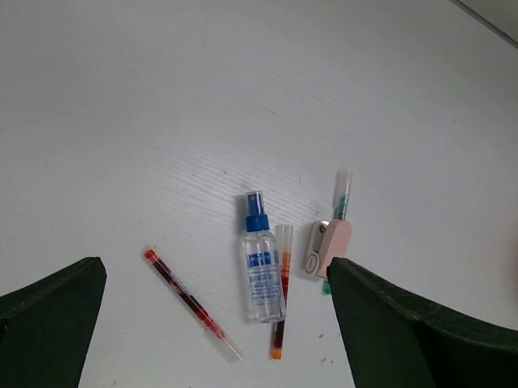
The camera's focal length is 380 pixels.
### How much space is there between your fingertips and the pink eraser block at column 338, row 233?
10.5 inches

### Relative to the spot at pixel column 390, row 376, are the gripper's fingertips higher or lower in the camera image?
higher

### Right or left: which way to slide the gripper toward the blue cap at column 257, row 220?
right

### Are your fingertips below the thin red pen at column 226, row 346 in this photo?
no

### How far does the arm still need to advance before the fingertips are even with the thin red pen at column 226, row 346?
2.4 inches

